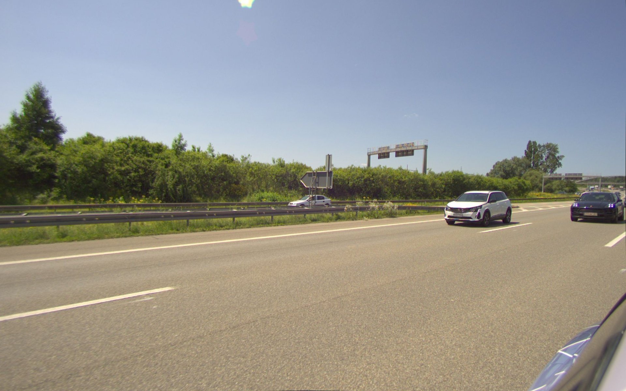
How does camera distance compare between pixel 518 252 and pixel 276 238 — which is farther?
pixel 276 238

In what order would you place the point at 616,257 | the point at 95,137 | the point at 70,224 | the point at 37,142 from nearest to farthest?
1. the point at 616,257
2. the point at 70,224
3. the point at 37,142
4. the point at 95,137

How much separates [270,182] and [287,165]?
168 inches

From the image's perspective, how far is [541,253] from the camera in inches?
311

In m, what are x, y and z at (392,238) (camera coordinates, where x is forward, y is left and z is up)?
(10.60, -2.73, -1.46)

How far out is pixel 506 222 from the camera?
16707 mm

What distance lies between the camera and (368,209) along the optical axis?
19.2m

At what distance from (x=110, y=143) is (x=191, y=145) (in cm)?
928

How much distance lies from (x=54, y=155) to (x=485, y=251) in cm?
3332

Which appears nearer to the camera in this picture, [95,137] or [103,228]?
[103,228]

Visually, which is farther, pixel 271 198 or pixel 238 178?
pixel 238 178

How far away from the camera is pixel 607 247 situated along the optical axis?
891 cm

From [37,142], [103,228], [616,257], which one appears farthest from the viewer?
[37,142]

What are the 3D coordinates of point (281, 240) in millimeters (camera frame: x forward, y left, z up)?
(10000, 838, -1448)

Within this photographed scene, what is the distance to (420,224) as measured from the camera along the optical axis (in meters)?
15.0

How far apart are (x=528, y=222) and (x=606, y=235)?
497 centimetres

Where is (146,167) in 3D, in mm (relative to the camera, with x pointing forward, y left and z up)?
(30009, 15001, 2127)

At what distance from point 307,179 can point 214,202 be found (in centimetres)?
1450

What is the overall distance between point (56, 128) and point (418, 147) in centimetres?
5462

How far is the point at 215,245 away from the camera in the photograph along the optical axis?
8.89m

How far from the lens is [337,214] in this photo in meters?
18.4

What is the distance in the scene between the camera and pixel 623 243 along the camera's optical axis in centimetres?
956

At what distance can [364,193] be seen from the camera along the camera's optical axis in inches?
1682
